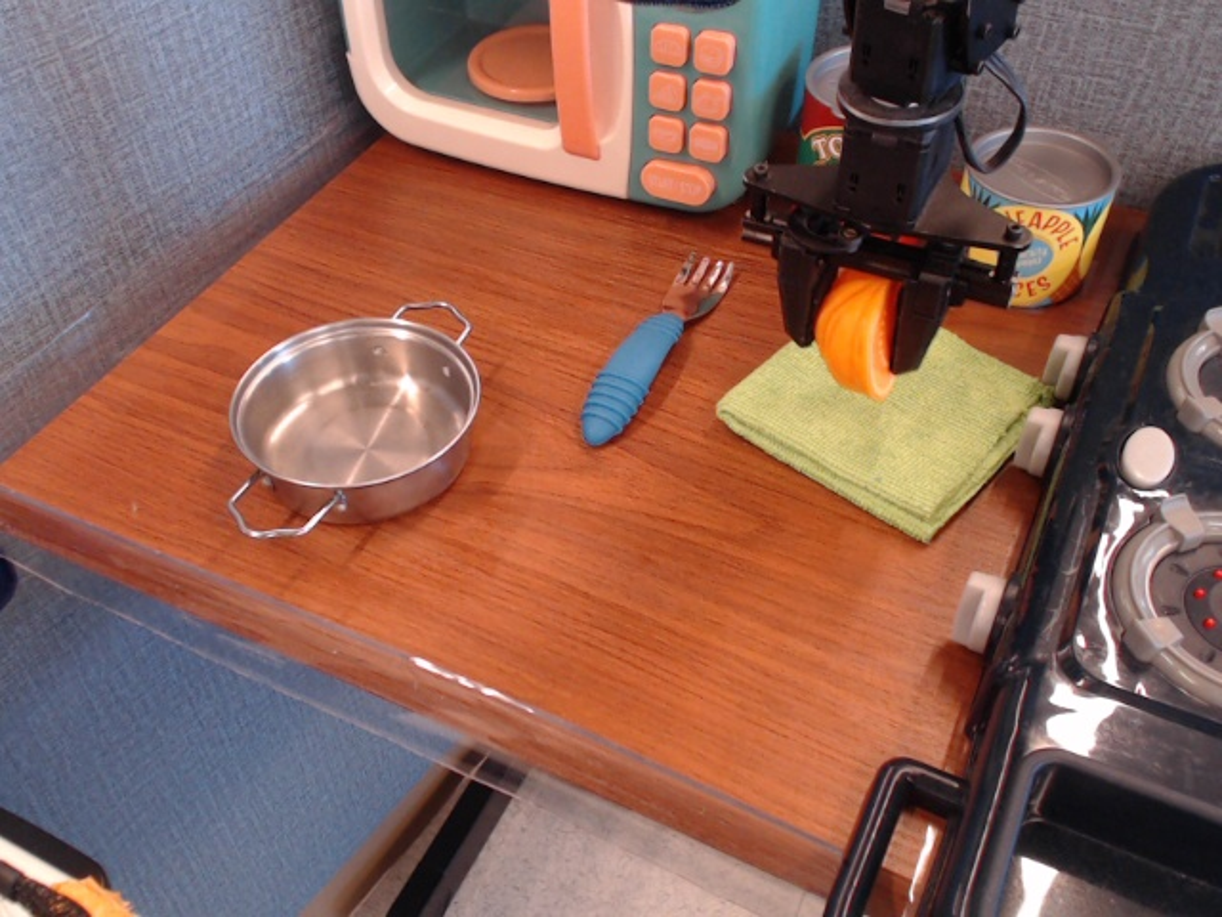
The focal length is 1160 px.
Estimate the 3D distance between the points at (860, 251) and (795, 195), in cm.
3.2
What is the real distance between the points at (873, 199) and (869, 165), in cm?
1.3
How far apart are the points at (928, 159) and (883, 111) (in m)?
0.030
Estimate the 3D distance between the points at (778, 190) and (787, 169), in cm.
1.3
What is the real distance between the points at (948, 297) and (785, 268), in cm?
6.1
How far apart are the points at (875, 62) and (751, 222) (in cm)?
8.7
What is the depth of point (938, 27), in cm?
35.1
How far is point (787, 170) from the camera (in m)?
0.431
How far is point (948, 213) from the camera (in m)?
0.409
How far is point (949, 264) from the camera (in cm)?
41.1
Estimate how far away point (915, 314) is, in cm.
42.2
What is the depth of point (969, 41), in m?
0.354
